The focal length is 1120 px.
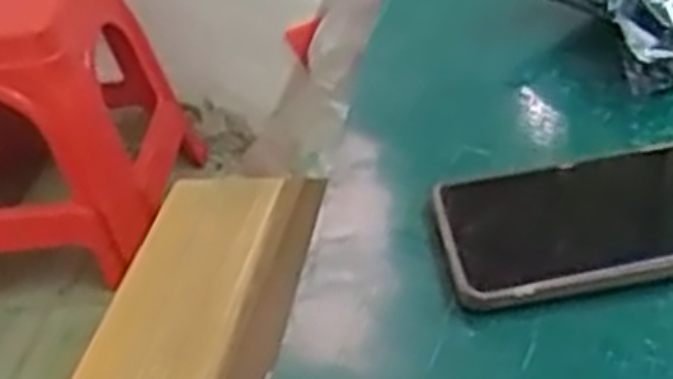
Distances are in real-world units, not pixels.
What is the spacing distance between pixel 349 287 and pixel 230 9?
121.3 centimetres

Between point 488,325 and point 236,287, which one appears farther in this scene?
point 236,287

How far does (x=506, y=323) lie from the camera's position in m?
0.408

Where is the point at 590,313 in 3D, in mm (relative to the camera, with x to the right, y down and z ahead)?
(93, 45, 405)

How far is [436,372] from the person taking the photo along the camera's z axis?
395mm

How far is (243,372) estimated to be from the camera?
2.337 ft

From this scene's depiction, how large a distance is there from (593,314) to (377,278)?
0.086m

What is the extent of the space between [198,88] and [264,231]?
2.974 feet

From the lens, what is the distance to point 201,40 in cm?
165.2

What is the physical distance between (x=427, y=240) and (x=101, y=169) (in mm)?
1096

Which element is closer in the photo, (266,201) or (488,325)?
(488,325)

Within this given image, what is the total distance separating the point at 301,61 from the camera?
1.628m

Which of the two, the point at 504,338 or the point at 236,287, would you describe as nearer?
the point at 504,338

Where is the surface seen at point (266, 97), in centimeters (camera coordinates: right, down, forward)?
(-9.9, -13.2, 167.0)

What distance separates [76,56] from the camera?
1.471 meters

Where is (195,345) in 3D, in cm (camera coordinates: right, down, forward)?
(-9.0, 10.1, 74.4)

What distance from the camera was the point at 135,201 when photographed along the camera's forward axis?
150.5cm

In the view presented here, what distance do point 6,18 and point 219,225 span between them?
0.645m

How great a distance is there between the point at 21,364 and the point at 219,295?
0.864 m

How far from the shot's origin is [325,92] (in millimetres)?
1430

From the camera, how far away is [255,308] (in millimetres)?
766
